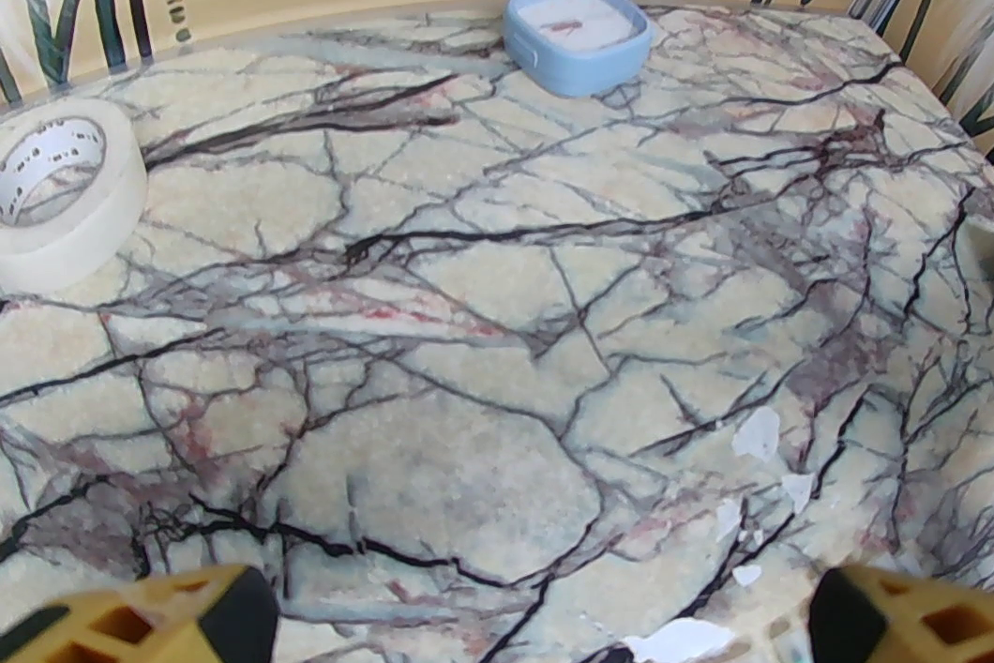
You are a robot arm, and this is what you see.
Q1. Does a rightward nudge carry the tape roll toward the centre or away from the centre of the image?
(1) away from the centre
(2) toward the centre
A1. 2

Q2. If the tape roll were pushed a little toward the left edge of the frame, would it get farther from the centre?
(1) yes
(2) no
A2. 1

